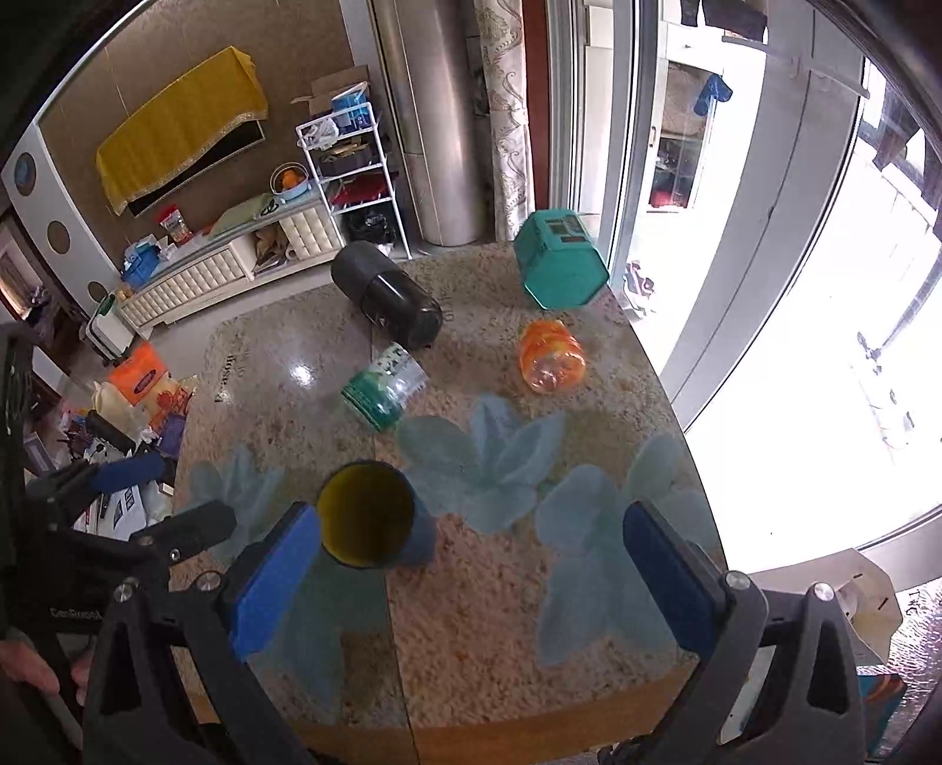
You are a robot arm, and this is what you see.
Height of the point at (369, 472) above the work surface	10.6 centimeters
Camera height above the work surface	33.7 centimeters
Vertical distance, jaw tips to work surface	20.7 centimeters
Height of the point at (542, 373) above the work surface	3.9 centimeters
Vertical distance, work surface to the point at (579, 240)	9.8 centimeters
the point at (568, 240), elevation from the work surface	9.8 centimeters
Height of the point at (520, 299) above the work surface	0.0 centimeters
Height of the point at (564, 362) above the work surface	5.1 centimeters
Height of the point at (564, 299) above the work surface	1.6 centimeters
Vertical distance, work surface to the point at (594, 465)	0.0 centimeters
